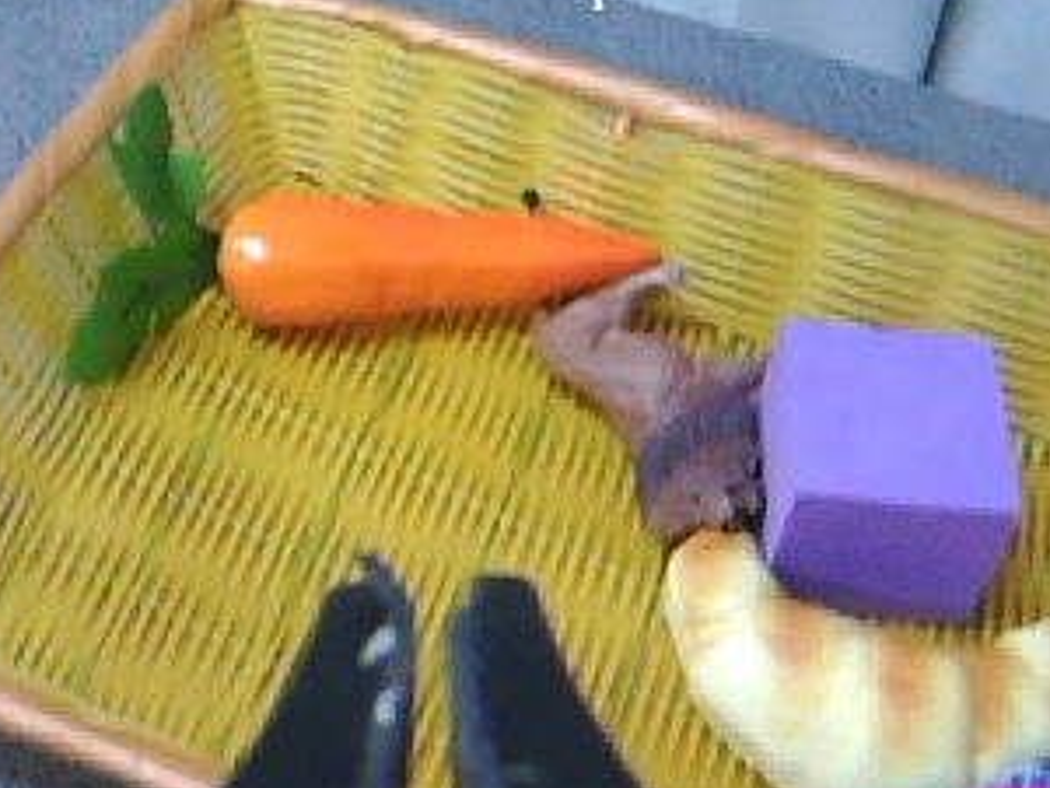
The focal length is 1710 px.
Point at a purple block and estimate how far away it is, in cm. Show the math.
Pixel: (890, 467)
Opposite edges: (763, 458), (1021, 484)
Size in pixels = √((1021 - 763)² + (484 - 458)²) = 259 px
Real size ≈ 6.6 cm
Distance = focal length × real size / size in pixels = 1710 × 6.6 / 259 = 43.6 cm
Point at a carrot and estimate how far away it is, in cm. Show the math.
Pixel: (309, 257)
Opposite edges: (222, 259), (659, 259)
Size in pixels = 659 - 222 = 437 px
Real size ≈ 13.8 cm
Distance = focal length × real size / size in pixels = 1710 × 13.8 / 437 = 54.0 cm
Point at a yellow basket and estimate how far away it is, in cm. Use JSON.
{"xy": [92, 569], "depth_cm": 46.7}
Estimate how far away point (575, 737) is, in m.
0.089
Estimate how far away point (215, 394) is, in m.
0.519
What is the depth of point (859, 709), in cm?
42.1
